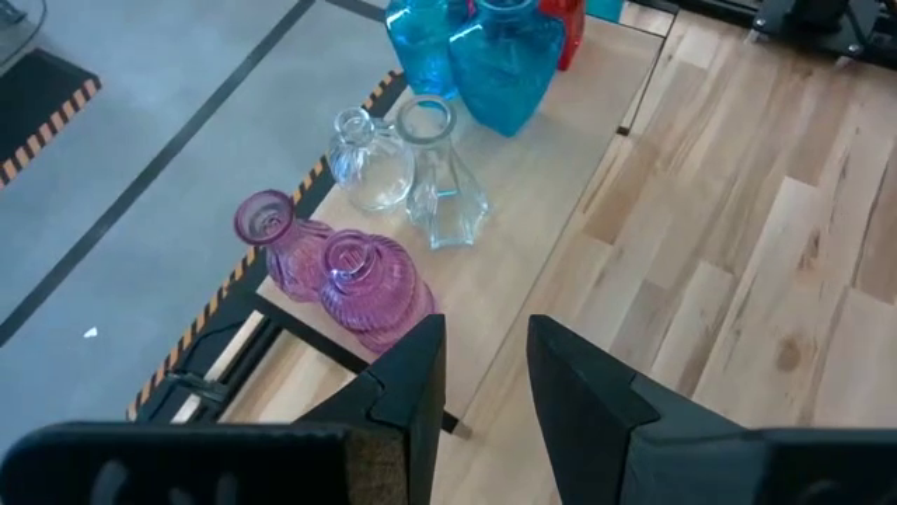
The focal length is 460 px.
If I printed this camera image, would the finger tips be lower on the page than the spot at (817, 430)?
No.
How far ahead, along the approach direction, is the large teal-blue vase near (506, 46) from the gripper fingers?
I'd say 262 millimetres.
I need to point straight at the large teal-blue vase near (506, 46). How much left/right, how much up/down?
The move is 29 millimetres right and 86 millimetres up.
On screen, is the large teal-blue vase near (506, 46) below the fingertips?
No.
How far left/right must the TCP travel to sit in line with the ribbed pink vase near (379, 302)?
Something like 52 millimetres left.
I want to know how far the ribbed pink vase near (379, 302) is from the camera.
The depth is 259 millimetres.
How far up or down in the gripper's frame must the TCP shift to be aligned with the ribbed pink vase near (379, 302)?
In the gripper's frame, the vertical correction needed to align with the ribbed pink vase near (379, 302) is 57 millimetres down.
